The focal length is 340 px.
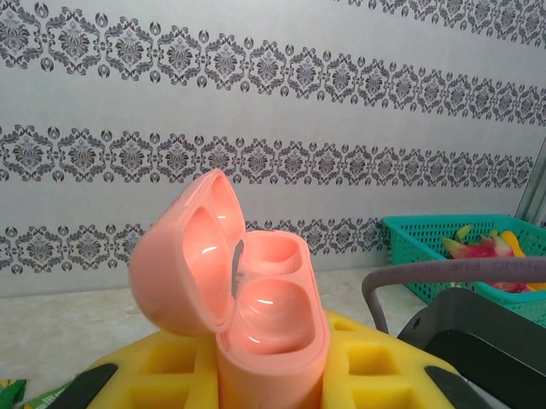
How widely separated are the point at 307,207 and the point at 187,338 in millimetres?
506

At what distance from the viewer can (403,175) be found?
24.22 inches

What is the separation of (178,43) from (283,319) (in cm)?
43.7

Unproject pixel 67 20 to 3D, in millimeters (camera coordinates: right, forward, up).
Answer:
(-228, 379, 213)

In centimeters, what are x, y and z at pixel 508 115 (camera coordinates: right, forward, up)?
(46.9, 64.4, 17.9)

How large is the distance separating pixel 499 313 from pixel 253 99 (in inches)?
16.16

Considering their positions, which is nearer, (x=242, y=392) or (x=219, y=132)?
(x=242, y=392)

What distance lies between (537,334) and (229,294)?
138 millimetres

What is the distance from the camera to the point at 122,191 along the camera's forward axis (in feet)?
1.522

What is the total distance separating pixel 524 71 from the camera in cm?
61.7

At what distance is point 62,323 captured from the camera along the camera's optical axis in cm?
42.8

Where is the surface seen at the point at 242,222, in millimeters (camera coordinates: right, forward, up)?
(-7, 102, -5)

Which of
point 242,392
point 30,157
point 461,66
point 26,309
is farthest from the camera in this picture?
point 461,66

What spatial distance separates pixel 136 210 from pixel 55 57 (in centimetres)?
21.1

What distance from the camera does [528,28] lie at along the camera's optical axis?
1.926ft

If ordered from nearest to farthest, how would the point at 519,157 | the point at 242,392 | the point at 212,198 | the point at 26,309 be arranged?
the point at 242,392 < the point at 212,198 < the point at 26,309 < the point at 519,157

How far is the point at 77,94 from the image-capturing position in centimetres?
40.7

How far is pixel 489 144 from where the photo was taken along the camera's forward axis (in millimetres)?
655

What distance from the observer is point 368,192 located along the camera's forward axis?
60.2 cm

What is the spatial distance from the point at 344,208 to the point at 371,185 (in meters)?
0.064

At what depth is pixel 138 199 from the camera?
1.559ft

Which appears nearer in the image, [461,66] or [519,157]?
[461,66]

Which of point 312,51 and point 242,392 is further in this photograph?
point 312,51
